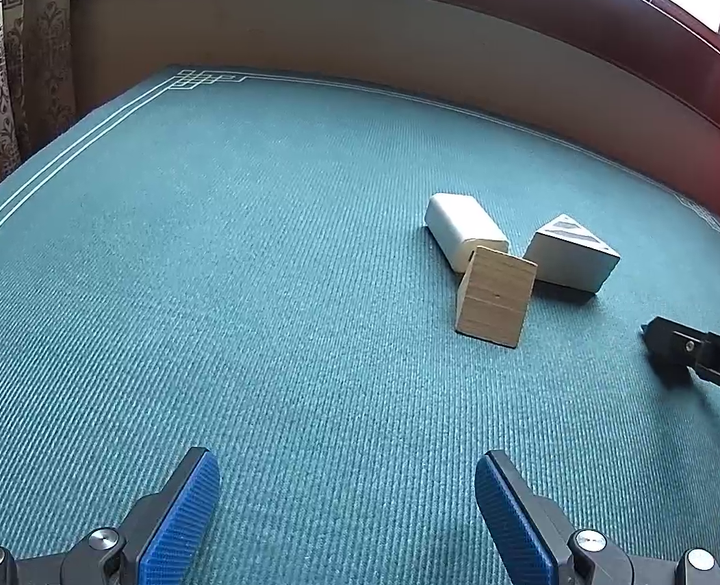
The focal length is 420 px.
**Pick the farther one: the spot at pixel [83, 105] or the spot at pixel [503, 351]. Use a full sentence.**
Of the spot at pixel [83, 105] and the spot at pixel [503, 351], the one sitting further away is the spot at pixel [83, 105].

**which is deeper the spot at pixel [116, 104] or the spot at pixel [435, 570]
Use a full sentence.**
As for the spot at pixel [116, 104] and the spot at pixel [435, 570], the farther away is the spot at pixel [116, 104].

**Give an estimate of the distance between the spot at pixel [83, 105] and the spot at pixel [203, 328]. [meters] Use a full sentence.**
The distance from the spot at pixel [83, 105] to the spot at pixel [203, 328] is 0.594 metres.

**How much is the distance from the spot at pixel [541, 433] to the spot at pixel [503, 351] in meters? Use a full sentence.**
The segment joining the spot at pixel [541, 433] and the spot at pixel [503, 351] has a length of 0.041 metres.

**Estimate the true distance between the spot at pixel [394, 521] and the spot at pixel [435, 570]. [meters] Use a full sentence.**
The estimated distance from the spot at pixel [435, 570] to the spot at pixel [394, 521] is 0.020 metres.

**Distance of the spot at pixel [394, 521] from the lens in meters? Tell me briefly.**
The spot at pixel [394, 521] sits 0.112 metres from the camera.

